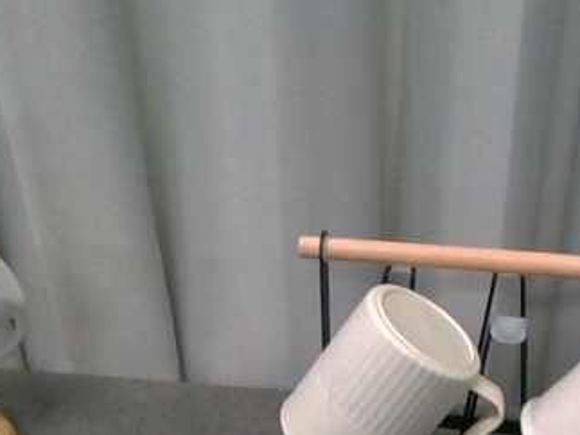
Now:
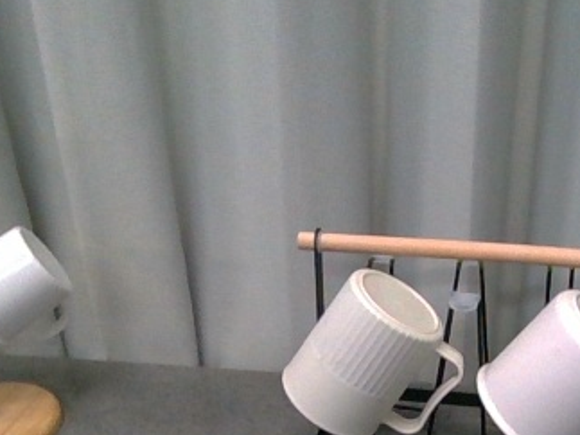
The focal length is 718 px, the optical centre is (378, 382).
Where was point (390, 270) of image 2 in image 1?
[411, 281]
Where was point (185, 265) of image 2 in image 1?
[163, 265]
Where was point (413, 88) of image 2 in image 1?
[438, 56]
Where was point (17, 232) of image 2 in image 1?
out of view
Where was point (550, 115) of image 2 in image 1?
out of view
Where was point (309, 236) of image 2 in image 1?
[313, 241]
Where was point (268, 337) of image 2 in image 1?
[261, 349]
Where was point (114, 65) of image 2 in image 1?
[68, 24]
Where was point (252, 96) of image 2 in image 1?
[240, 64]
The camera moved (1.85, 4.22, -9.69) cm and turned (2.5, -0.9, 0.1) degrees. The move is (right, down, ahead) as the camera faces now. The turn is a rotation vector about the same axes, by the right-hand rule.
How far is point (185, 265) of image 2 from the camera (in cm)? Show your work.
Match in image 1: (163, 265)
Lens distortion: small
Without the rotation = (163, 265) rotated by (-2.5, 0.9, -0.1) degrees = (176, 298)
Disparity in y = 298 - 265 = 33 px
Pixels from centre = 298 - 382 = -84 px
Depth = (focal length · move down - pixels from centre · move ahead) / disparity = (718 · 4.22 - (-84) · (-9.69)) / 33 = (3029.96 - 813.96) / 33 = 2216 / 33 = 67.2 cm
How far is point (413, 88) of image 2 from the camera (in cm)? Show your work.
Match in image 1: (438, 56)
Lens distortion: small
Without the rotation = (438, 56) rotated by (-2.5, 0.9, -0.1) degrees = (448, 93)
Disparity in x = 448 - 413 = 35 px
Pixels from centre = 448 - 378 = 70 px
Depth = (focal length · move right - pixels from centre · move ahead) / disparity = (718 · 1.85 - 70 · (-9.69)) / 35 = (1328.3 - (-678.3)) / 35 = 2006.6 / 35 = 57.3 cm
